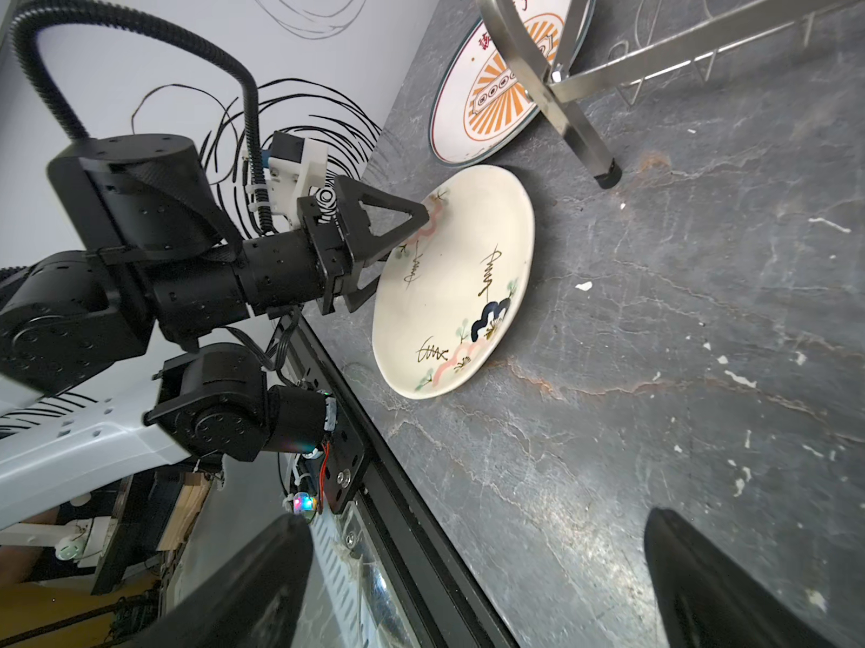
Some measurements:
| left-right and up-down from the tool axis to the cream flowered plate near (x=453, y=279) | 17 mm left, then 29 mm down |
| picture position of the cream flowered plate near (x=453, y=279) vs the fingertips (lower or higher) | higher |
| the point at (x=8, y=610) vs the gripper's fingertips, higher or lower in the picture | lower |
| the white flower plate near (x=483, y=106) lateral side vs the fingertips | right |
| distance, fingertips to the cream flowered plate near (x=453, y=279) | 251 mm |
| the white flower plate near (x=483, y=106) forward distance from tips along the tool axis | 369 mm |
